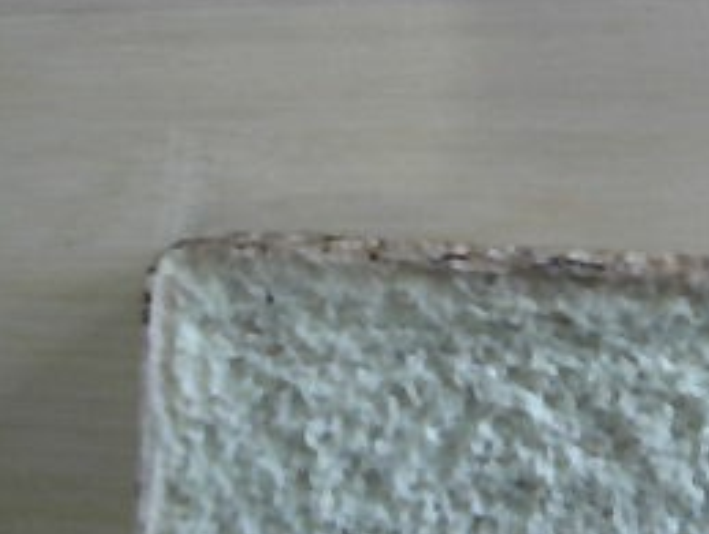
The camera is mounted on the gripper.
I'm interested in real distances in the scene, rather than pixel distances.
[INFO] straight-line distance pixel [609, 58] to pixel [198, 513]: 3.6 inches
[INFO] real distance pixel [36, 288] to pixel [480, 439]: 3.2 inches
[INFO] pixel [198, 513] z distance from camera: 7.7 inches
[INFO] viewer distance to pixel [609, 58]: 7.4 inches
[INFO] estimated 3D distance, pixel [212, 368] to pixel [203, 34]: 2.2 inches
